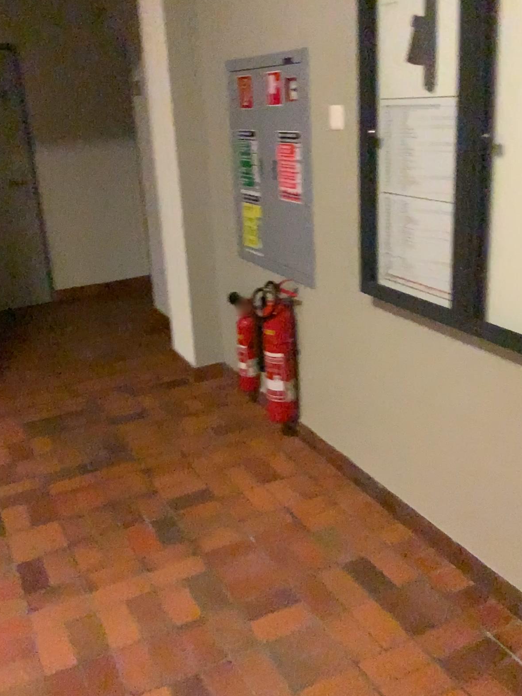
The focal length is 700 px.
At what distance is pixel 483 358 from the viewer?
2119mm

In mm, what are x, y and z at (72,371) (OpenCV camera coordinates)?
(-1164, 148, 4339)

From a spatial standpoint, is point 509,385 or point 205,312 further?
point 205,312

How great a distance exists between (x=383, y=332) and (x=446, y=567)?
84 centimetres

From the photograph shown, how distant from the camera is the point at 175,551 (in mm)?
2620

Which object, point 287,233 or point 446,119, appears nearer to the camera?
point 446,119

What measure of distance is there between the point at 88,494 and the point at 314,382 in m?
1.09

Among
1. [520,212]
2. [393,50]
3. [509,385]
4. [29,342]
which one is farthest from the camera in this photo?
[29,342]

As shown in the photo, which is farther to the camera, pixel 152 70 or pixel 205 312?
pixel 205 312

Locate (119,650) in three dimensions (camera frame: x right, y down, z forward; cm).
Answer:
(-43, 92, 218)

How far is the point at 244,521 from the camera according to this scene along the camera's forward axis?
2784 millimetres

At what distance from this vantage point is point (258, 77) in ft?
10.1

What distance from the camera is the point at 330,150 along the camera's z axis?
2.66 m

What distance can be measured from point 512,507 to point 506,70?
1247 mm

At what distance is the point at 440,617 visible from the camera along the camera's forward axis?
224 cm

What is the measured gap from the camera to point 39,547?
2.67 meters

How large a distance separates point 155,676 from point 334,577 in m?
0.68

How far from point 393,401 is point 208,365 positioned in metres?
1.73

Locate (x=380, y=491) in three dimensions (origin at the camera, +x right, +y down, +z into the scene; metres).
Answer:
(0.48, 0.57, 2.86)

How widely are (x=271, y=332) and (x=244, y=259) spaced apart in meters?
0.57

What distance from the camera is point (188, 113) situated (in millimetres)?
3681

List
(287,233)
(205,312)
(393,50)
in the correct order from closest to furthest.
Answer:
(393,50) → (287,233) → (205,312)

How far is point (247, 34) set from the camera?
307cm
